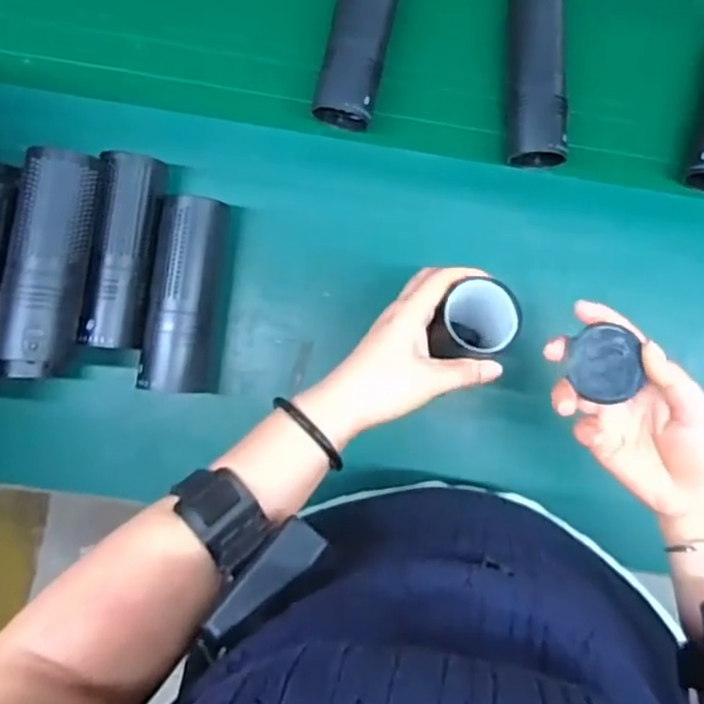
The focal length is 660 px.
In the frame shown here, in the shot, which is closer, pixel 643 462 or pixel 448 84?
pixel 643 462

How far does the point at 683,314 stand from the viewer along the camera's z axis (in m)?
0.60

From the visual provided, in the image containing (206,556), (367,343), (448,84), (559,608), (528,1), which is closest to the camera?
(559,608)

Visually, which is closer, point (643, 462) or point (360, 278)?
point (643, 462)

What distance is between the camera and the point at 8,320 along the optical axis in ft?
1.75

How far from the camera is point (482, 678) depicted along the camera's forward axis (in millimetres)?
242

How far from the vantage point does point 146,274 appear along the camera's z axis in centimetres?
57.8

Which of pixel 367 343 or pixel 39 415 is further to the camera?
pixel 39 415

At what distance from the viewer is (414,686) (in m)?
0.23

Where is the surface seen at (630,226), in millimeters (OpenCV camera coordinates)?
(270, -122, 606)

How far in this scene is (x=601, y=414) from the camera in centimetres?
42.3

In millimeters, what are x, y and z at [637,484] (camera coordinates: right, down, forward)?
(185, 85, 424)

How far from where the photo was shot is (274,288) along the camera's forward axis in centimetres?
61.6

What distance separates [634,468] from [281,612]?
23.0 centimetres

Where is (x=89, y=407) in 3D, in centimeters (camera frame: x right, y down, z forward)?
(-22.5, 4.4, 62.6)

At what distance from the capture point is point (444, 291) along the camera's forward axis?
441 millimetres

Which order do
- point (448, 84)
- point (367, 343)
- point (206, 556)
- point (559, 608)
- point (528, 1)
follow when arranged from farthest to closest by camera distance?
point (448, 84)
point (528, 1)
point (367, 343)
point (206, 556)
point (559, 608)

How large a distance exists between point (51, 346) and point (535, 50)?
468 mm

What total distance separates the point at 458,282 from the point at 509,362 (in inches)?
7.19

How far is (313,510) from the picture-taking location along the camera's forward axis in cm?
52.9

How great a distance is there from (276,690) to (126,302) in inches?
16.08

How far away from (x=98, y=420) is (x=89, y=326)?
0.349 feet

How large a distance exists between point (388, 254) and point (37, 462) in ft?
1.17
